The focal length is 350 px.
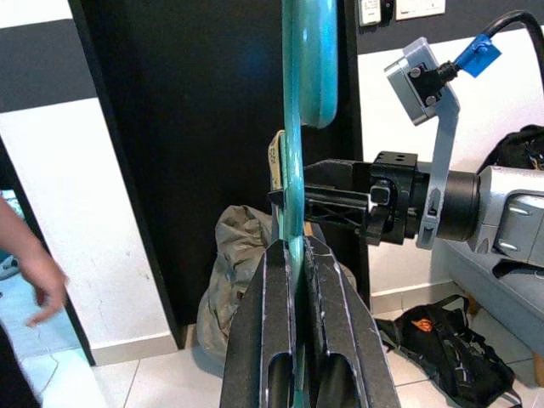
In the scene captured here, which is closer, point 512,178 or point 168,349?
point 512,178

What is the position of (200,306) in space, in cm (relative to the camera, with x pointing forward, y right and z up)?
(112.0, -26.5, -35.0)

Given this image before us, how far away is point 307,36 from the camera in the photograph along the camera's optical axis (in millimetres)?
84

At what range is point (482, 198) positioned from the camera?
22.3 cm

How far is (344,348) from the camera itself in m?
0.066

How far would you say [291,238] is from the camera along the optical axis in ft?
0.308

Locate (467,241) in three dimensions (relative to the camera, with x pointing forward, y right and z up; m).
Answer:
(0.242, 0.131, -0.030)

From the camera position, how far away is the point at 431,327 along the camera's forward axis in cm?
113.6

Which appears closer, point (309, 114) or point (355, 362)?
point (355, 362)

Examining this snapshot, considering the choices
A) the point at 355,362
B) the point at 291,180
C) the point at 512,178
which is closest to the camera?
the point at 355,362

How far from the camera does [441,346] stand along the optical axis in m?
1.075

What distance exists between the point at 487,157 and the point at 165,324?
1.222 meters

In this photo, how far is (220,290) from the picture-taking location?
1068 millimetres

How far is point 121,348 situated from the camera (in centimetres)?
116.1

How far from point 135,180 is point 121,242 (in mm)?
205

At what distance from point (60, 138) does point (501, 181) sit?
1100mm

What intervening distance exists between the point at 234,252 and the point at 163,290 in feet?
0.963
